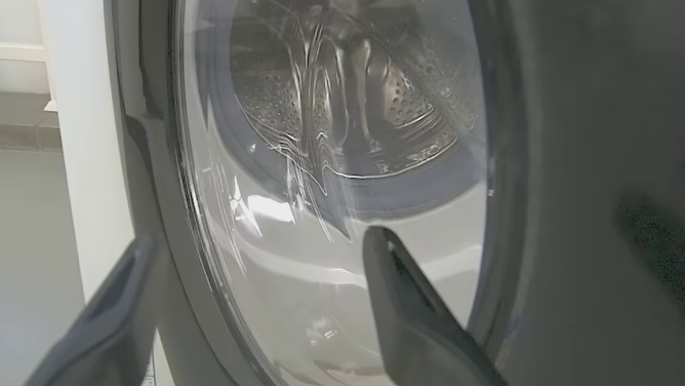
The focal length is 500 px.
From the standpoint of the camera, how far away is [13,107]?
43.23 inches

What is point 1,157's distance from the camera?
106.7cm

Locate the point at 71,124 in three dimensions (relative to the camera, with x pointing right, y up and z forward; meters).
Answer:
(-0.235, 0.058, 0.416)

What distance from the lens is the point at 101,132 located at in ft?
1.379

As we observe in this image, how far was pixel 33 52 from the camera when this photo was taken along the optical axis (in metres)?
1.017

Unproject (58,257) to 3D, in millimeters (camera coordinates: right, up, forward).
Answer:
(-479, -111, 822)

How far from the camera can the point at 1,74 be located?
111.6 cm

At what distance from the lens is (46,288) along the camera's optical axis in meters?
0.760

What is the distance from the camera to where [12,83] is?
1.130m

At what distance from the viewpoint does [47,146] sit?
1.081 m

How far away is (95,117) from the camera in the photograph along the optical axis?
1.355 feet
